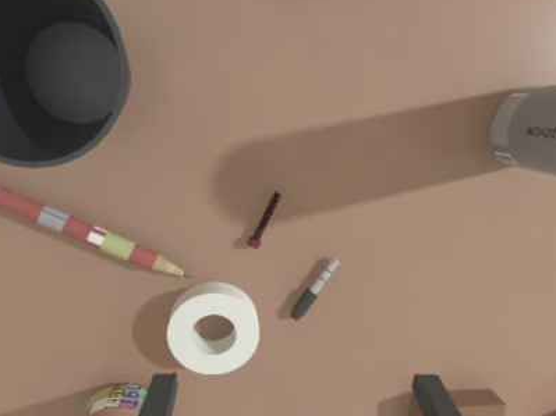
depth of the bolt at (264, 221): 0.286 m
the bolt at (264, 221) ↔ the marker at (71, 227) distance: 0.125 m
depth reading for the spot at pixel (319, 50): 0.272 m
